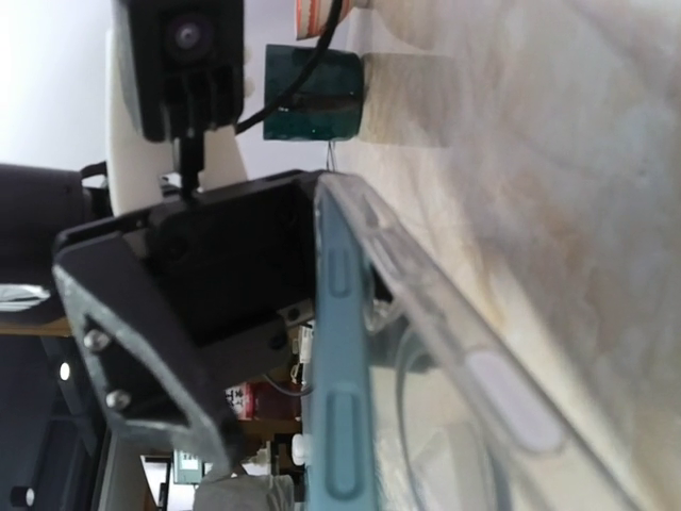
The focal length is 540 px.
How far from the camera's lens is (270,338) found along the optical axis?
178 mm

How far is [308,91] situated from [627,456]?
391 mm

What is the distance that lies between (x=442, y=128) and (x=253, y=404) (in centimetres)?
86.0

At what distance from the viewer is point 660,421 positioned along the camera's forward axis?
10.5 centimetres

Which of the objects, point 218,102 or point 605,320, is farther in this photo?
point 218,102

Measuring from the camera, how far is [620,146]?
0.12 metres

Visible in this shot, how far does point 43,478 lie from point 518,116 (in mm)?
5862

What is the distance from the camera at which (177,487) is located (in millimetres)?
3463

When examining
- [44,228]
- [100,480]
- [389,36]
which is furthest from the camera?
[100,480]

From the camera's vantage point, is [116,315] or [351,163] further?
[351,163]

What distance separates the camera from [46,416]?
15.965 ft

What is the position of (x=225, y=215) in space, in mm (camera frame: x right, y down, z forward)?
(-35, -13, 170)

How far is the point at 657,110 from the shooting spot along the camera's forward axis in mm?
107

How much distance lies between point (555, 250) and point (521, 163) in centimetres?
3.6

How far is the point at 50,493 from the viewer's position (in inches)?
189.17

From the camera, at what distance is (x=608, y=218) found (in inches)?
5.01

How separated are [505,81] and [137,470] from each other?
6705mm

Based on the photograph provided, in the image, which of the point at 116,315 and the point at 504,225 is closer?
the point at 116,315

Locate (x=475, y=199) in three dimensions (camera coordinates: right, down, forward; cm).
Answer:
(5.7, -2.3, 21.6)

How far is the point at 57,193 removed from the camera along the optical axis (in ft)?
0.74

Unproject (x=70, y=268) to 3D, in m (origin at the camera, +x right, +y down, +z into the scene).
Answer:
(-0.076, 0.004, 0.146)

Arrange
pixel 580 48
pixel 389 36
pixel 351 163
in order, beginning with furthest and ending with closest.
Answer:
pixel 351 163
pixel 389 36
pixel 580 48

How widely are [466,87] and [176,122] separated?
0.13 m
